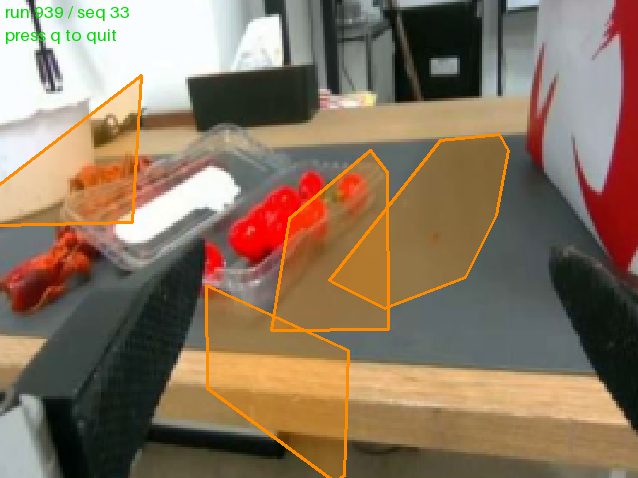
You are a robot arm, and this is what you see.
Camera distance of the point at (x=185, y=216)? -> That's 386 mm.
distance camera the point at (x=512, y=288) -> Maybe 271 mm.
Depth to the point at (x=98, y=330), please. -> Estimated at 84 mm.
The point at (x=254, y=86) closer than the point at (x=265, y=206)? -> nope
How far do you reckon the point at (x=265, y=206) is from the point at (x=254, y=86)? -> Best guess: 452 mm.
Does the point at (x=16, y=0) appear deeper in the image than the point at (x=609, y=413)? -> yep
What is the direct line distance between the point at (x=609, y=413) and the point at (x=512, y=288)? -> approx 95 mm
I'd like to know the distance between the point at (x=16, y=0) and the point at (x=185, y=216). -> Looks like 893 mm.
